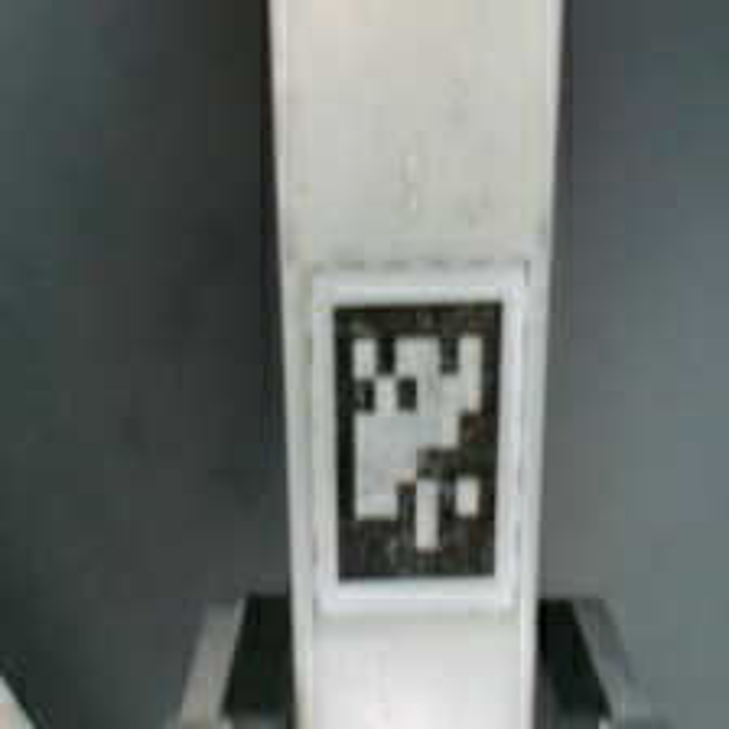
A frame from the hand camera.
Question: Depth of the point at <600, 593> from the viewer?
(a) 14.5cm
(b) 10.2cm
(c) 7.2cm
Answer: (a)

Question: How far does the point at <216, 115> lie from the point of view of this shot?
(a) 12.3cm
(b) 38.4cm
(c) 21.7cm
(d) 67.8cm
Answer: (a)

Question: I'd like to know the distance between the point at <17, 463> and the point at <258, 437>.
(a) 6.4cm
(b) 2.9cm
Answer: (a)

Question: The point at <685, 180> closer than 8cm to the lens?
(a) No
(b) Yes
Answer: (a)

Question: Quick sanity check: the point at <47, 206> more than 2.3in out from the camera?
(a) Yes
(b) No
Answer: (a)

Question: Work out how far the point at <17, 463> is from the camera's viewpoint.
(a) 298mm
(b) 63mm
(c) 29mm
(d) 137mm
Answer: (d)

